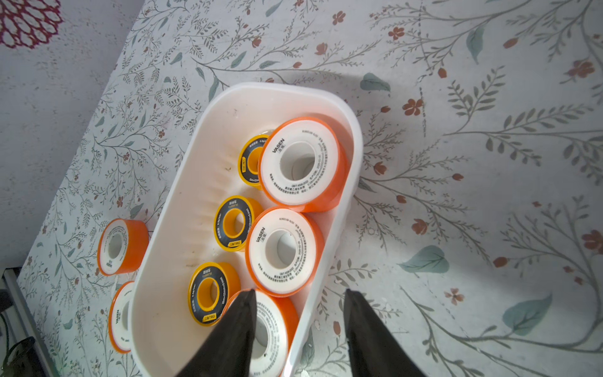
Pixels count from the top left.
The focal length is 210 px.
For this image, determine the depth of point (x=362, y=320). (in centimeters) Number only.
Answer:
7.7
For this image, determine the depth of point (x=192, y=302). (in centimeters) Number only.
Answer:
22.1
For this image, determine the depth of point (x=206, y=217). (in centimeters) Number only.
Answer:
23.8
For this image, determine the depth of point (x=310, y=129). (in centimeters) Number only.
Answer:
17.5
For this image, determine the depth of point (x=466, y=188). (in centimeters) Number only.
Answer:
16.5
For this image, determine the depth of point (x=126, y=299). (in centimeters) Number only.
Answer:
26.1
